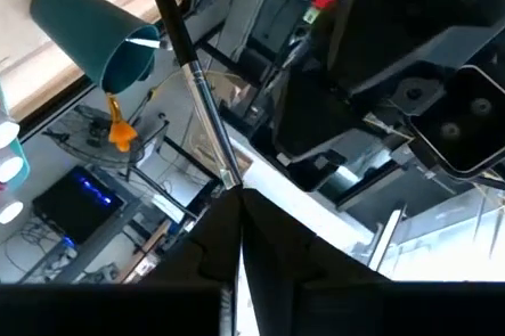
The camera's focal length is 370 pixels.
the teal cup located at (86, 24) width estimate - 2.5 in
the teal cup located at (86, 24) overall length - 5.1 in
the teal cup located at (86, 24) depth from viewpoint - 13.0 in
